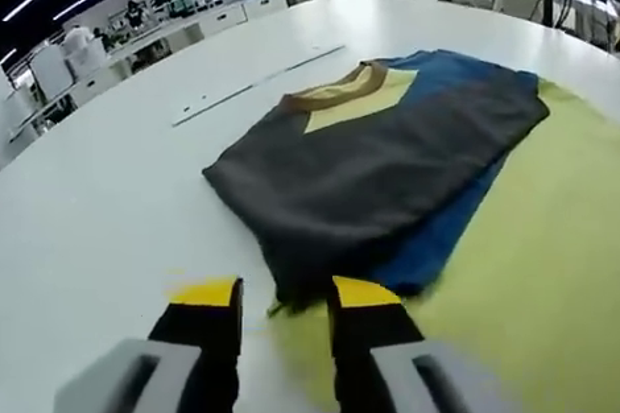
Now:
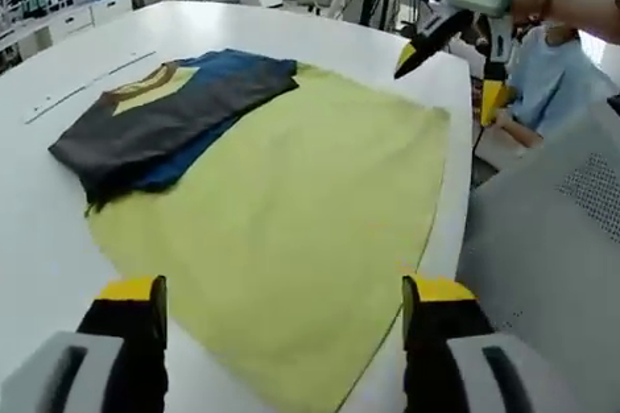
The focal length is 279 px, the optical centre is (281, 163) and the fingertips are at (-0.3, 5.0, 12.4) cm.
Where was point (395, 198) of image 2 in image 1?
out of view
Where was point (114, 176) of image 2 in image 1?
[339, 262]
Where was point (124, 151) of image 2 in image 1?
[341, 205]
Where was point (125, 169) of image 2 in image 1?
[361, 251]
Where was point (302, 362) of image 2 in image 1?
out of view
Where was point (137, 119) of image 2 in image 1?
[349, 145]
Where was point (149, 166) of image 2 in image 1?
[396, 243]
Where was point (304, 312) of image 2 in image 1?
out of view
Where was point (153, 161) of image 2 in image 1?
[402, 234]
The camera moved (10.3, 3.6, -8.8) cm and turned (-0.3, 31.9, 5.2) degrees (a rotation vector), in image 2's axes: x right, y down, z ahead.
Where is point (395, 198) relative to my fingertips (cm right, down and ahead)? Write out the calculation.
In image 1: out of view, so can't triangulate
Depth by eye ~ 22.7 cm
Right of the camera ~ 9.8 cm
Down from the camera ~ 3.0 cm
From the fingertips = (right, down, depth) - fingertips = (9.8, 3.0, 22.7) - (-0.3, 5.0, 12.4) = (10.1, -2.0, 10.3) cm
Between the fingers? no
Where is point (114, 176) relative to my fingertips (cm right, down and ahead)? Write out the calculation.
In image 1: (339, 262)
Lens distortion: significant, but it mostly cancels in the depth
Without the rotation = (339, 262) rotated by (0.3, -31.9, -5.2) degrees = (188, 265)
Disparity in y = 265 - 176 = 89 px
Pixels from centre = 265 - 163 = 102 px
Depth = (focal length * move down - pixels from centre * move ahead) / disparity = (279 * 3.6 - 102 * (-8.8)) / 89 = (1004.4 - (-897.6)) / 89 = 1902 / 89 = 21.4 cm
Right of the camera ~ -14.8 cm
Down from the camera ~ 1.1 cm
From the fingertips = (right, down, depth) - fingertips = (-14.8, 1.1, 21.4) - (-0.3, 5.0, 12.4) = (-14.5, -3.9, 9.0) cm
Between the fingers? no
